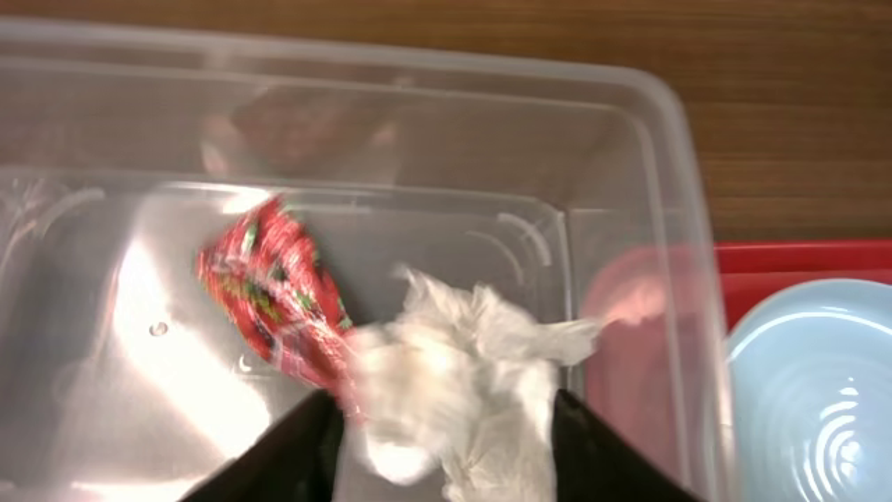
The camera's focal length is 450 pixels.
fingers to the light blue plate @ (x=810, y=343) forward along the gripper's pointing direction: 12 cm.
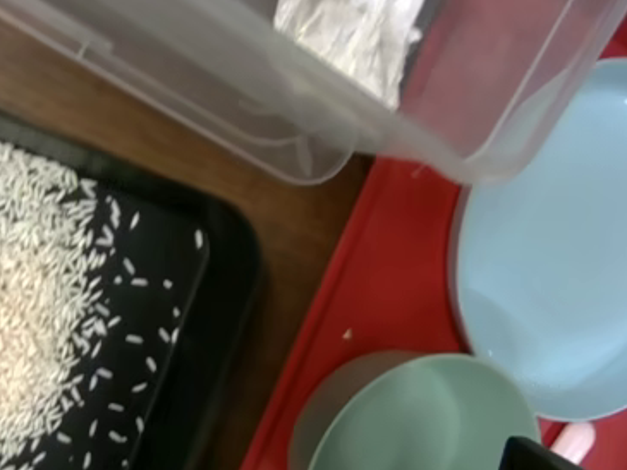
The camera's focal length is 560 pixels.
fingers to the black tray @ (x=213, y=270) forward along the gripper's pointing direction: 14 cm.
